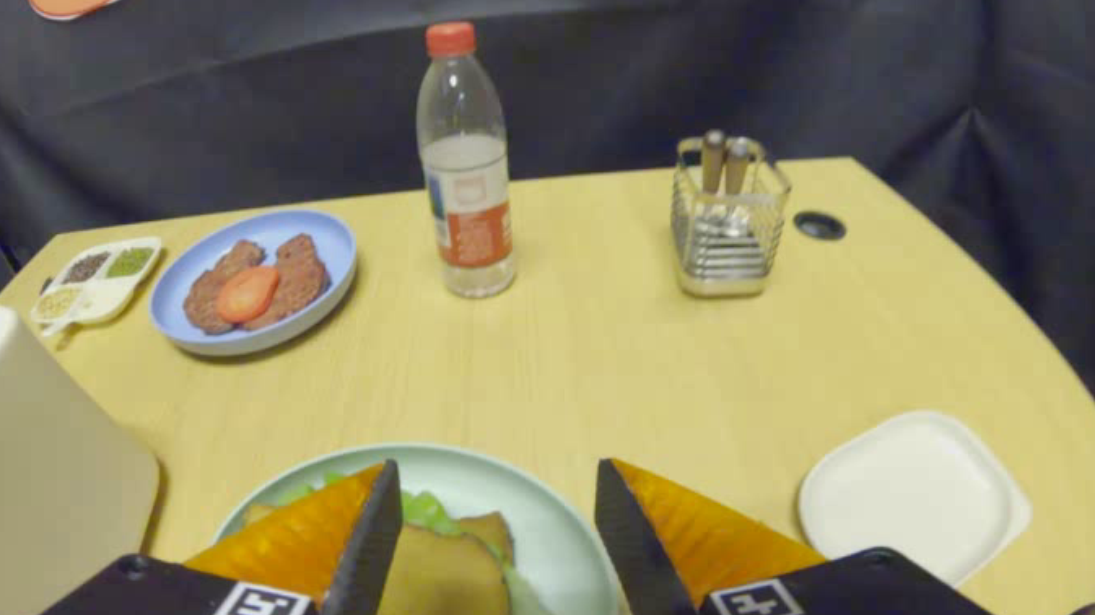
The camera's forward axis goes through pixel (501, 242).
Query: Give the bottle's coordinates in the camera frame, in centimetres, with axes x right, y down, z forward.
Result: (-2.8, -8.5, 35.2)
